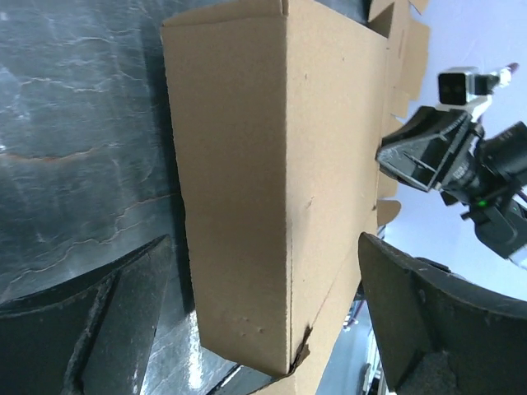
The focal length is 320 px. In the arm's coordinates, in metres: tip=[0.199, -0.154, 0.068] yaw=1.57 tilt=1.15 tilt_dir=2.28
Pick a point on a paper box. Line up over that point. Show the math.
Paper box: pixel (281, 84)
Going straight down, the gripper lands at: (263, 240)
Error right in the image ≈ -0.011 m (as if seen from straight overhead; perspective puts the point's pixel right of the landing spot)
Error up in the image ≈ 0.067 m
Image right, in the arm's axes = (cos(yaw), sin(yaw)) = (cos(1.57), sin(1.57)) = (0.001, 1.000)
Image up, in the arm's axes = (-sin(yaw), cos(yaw)) = (-1.000, 0.001)
Move = error right * image right + error up * image up = -0.011 * (0.001, 1.000) + 0.067 * (-1.000, 0.001) = (-0.067, -0.011) m
Target = tip + move = (0.199, -0.154) + (-0.067, -0.011) = (0.132, -0.165) m
Distance to move = sqrt((-0.067)^2 + (-0.011)^2) = 0.068 m
Lined up before moving (within 0.02 m)? 0.068 >= 0.02, so no
